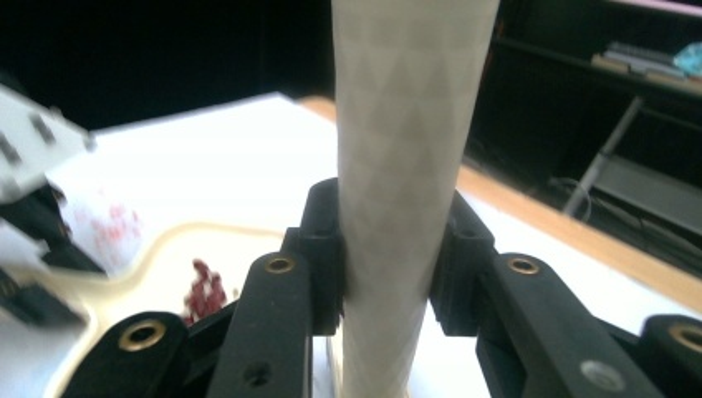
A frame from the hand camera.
Input: Need the farther of the point at (20, 120) and the pan @ (166, 249) from the camera. Use a full sentence.
Output: Comparing the pan @ (166, 249) and the point at (20, 120), the more distant object is the pan @ (166, 249).
Input: Need the farther of the point at (217, 92) and the point at (611, 247) from the camera. Use a full sentence.
Output: Comparing the point at (611, 247) and the point at (217, 92), the more distant object is the point at (217, 92).
Input: Need the farther of the point at (182, 189) and the point at (242, 19) from the camera. Use a full sentence.
Output: Comparing the point at (242, 19) and the point at (182, 189), the more distant object is the point at (242, 19).
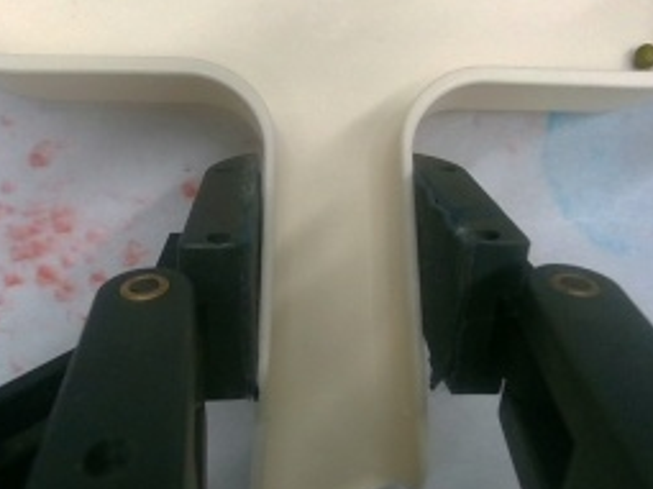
Input: Need the farther of the point at (408, 487) and the point at (216, 300) from the camera. Use a full sentence.
Output: Comparing the point at (216, 300) and the point at (408, 487), the more distant object is the point at (408, 487).
Input: Need the farther of the point at (334, 467) and the point at (546, 165) from the camera. Use a full sentence.
Output: Comparing the point at (546, 165) and the point at (334, 467), the more distant object is the point at (546, 165).
